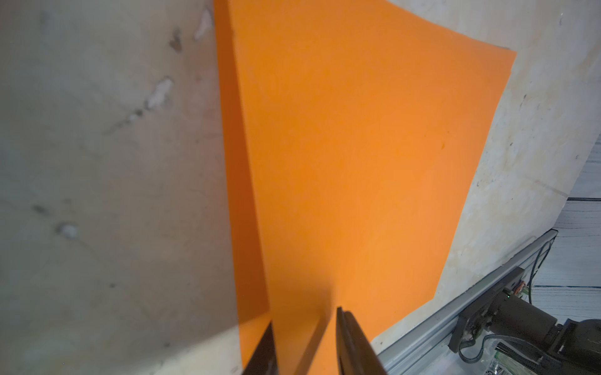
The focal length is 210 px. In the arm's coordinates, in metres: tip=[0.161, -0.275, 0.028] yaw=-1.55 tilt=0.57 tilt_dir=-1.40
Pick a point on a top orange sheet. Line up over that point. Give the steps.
Top orange sheet: pixel (358, 145)
Where the gripper would land: (292, 294)
Offset right in the picture ≈ 0.031 m
Offset up in the picture ≈ 0.067 m
Picture right, in the arm's axes = (cos(yaw), sin(yaw)) = (cos(-1.55), sin(-1.55)) = (0.021, -1.000)
Picture up, in the arm's axes = (-sin(yaw), cos(yaw)) = (1.000, 0.021)
Move = offset right * picture right + offset up * picture up = 0.031 * (0.021, -1.000) + 0.067 * (1.000, 0.021) = (0.068, -0.030) m
New position = tip + move = (0.161, -0.275) + (0.068, -0.030) = (0.229, -0.305) m
Length of the move = sqrt(0.068^2 + (-0.030)^2) = 0.074 m
Lined up already (within 0.02 m)? 0.074 >= 0.02, so no
